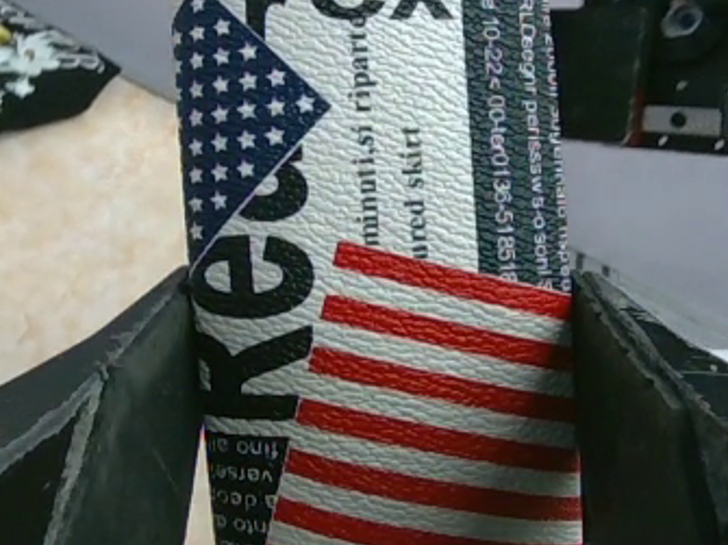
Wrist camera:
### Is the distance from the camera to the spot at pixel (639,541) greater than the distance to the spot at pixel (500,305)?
no

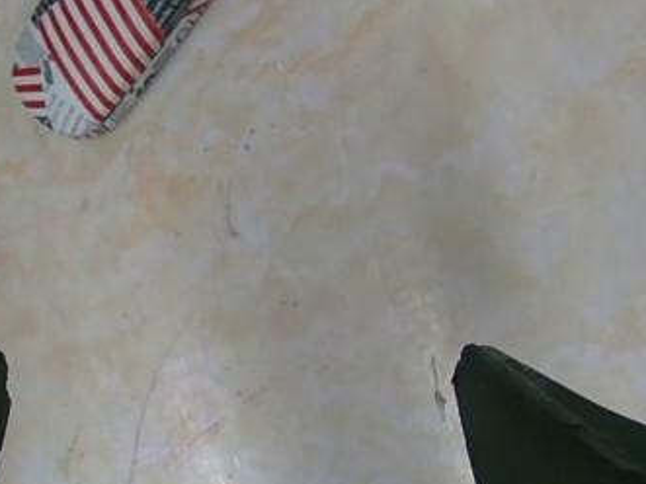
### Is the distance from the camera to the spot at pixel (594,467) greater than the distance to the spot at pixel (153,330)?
no

